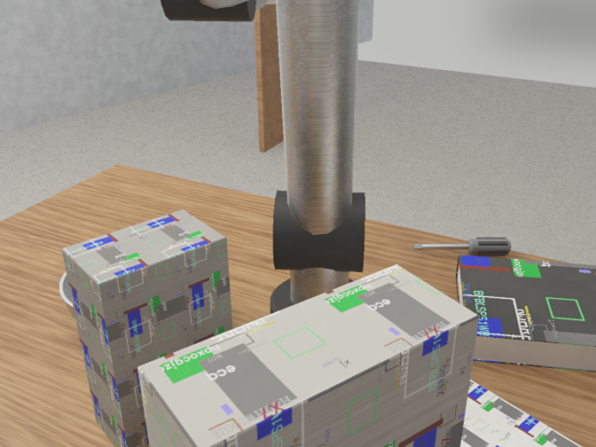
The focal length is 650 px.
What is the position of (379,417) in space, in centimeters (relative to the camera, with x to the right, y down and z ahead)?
(3.9, 9.3, 31.1)

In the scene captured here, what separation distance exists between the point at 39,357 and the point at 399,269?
42.9 cm

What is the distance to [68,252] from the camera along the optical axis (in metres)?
0.481

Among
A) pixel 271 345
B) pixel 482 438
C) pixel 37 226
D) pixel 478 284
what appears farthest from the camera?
pixel 37 226

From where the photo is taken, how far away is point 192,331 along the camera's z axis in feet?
1.679

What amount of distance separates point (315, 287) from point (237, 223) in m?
0.291

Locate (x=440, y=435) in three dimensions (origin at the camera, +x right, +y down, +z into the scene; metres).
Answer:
(0.078, 0.116, 0.352)

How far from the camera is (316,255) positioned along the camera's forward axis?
0.607 m

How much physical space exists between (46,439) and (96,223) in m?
0.402

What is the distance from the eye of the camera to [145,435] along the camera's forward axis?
51.9 centimetres

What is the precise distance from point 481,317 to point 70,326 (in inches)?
16.70

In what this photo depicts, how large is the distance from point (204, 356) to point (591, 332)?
1.500 ft

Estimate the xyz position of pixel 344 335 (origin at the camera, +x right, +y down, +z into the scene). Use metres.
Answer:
(0.023, 0.054, 0.314)

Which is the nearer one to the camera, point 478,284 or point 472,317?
point 472,317

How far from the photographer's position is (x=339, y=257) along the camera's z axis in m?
0.606

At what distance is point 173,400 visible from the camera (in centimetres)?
27.6

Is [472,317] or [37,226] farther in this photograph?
[37,226]

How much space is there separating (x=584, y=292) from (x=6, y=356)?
594 millimetres

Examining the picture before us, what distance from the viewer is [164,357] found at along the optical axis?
30.1cm

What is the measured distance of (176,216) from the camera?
53.1 cm

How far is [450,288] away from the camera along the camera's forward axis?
0.746 m

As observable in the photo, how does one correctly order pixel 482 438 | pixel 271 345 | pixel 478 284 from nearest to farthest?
1. pixel 271 345
2. pixel 482 438
3. pixel 478 284
